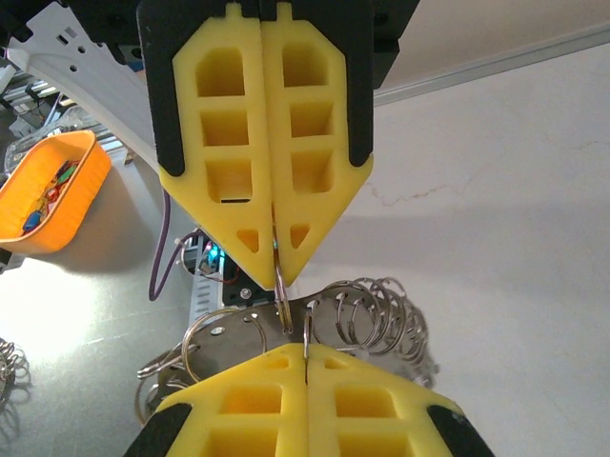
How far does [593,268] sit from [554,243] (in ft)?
0.143

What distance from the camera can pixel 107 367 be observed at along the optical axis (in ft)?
1.582

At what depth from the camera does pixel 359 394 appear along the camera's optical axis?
7.2 cm

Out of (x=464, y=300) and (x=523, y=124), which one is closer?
(x=464, y=300)

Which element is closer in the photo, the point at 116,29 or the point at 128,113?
the point at 116,29

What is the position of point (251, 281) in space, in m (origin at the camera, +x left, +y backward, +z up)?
(0.067, -0.482, -0.068)

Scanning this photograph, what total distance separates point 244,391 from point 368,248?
0.414 metres

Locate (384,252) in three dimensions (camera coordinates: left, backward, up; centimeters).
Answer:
(-10.1, -46.6, -3.0)

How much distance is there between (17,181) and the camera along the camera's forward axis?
2.257 ft

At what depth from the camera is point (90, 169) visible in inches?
25.93

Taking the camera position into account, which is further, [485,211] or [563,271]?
[485,211]

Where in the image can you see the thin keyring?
(283,290)

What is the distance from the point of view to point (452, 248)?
443mm

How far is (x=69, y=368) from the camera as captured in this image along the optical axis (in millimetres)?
498

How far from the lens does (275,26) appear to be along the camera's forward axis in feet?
0.271

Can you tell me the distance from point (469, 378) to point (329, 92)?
14.42 inches

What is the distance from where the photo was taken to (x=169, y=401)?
0.065 metres

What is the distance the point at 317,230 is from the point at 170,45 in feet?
0.172
